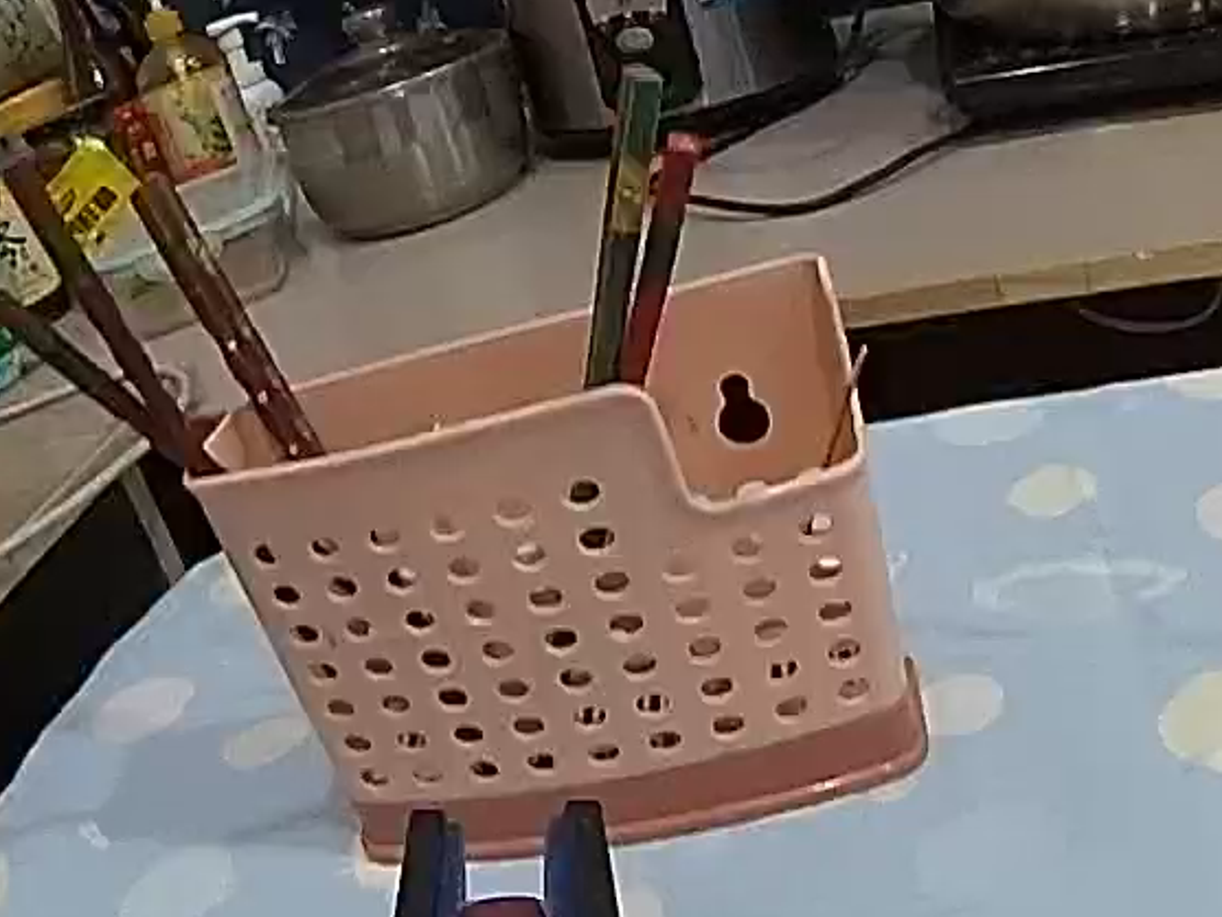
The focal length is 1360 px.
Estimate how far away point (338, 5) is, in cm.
128.4
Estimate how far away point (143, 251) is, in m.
0.896
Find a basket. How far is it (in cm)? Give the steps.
Pixel: (529, 595)
Edge pixels: (282, 660), (874, 513)
Apparent span = √((874 - 282)² + (660 - 513)²) = 610 px
Physical span ≈ 17.9 cm
Distance = focal length × physical span / apparent span = 1360 × 17.9 / 610 = 39.9 cm
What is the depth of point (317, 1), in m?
1.280
